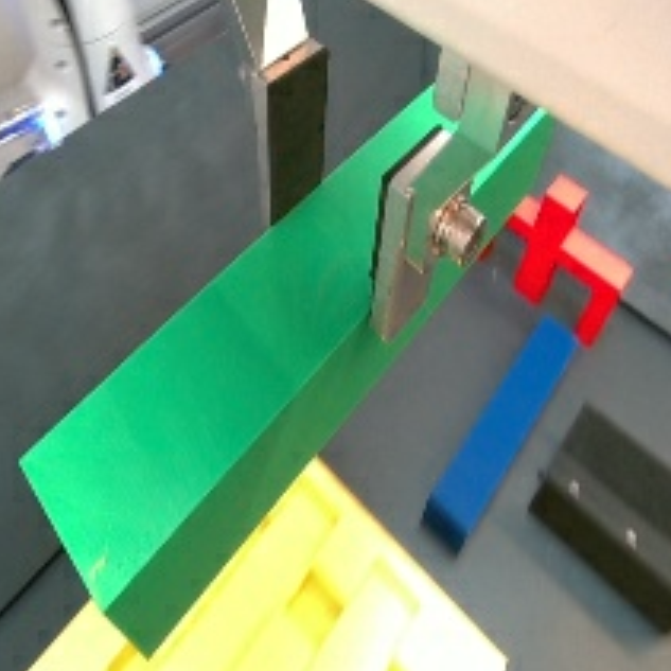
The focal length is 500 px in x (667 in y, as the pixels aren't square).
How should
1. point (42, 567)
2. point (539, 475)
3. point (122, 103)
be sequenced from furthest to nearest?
point (539, 475), point (122, 103), point (42, 567)

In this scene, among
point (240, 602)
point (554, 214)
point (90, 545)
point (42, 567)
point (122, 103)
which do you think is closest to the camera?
point (90, 545)

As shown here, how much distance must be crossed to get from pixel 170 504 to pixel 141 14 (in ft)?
3.147

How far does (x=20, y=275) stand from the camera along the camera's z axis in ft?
1.234

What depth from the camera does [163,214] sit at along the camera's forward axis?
1.458 ft

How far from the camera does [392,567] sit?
353mm

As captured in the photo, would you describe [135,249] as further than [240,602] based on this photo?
Yes

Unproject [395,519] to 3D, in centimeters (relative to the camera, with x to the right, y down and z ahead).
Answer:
(5.1, 11.9, 42.7)

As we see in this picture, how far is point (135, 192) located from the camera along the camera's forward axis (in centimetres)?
42.9

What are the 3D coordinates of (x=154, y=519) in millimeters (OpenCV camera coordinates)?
(-40, 30, 106)

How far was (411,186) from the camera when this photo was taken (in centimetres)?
10.7

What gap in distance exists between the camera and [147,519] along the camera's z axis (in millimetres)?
106

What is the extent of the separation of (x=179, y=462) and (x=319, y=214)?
0.233 feet

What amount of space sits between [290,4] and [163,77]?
367mm

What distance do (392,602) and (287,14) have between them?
1.007 feet

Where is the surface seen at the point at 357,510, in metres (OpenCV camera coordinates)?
(0.016, 0.098, 0.372)

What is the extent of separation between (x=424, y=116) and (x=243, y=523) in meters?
0.121

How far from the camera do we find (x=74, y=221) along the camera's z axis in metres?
0.400

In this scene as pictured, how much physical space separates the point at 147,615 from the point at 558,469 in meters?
0.419

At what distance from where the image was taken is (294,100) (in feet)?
0.441

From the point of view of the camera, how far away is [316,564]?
1.152 ft

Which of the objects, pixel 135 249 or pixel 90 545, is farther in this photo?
pixel 135 249

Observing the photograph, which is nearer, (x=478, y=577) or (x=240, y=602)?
(x=240, y=602)
